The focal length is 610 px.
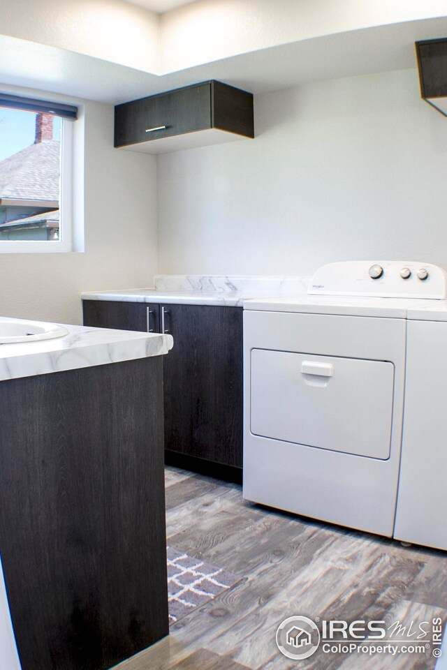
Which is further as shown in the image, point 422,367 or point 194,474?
point 194,474

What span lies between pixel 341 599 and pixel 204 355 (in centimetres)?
129

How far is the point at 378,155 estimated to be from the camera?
9.25 ft

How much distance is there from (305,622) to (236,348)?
1252mm

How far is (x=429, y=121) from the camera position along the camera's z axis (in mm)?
2654

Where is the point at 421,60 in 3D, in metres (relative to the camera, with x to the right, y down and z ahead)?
(0.77, -1.06, 2.37)

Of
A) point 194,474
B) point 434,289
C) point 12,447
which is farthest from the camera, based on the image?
point 194,474

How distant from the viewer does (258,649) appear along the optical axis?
160 centimetres

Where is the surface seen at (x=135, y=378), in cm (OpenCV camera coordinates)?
(-22, 11, 153)

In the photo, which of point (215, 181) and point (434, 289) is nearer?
point (434, 289)

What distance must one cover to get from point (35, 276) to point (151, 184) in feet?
3.29

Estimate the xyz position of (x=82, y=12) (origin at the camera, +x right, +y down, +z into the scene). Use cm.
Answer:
(-60, -137, 259)

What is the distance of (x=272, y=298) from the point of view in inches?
103

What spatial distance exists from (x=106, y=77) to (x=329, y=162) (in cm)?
114

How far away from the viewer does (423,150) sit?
8.81 feet

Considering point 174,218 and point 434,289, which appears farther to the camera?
point 174,218

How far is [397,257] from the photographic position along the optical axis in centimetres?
280

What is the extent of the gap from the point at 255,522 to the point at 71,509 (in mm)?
1160

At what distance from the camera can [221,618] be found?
1742 millimetres

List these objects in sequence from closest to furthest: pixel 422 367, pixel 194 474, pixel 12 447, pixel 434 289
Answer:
pixel 12 447
pixel 422 367
pixel 434 289
pixel 194 474

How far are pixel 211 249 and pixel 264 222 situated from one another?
1.33 ft

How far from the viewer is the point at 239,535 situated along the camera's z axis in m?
2.27

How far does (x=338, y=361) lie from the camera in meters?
2.26
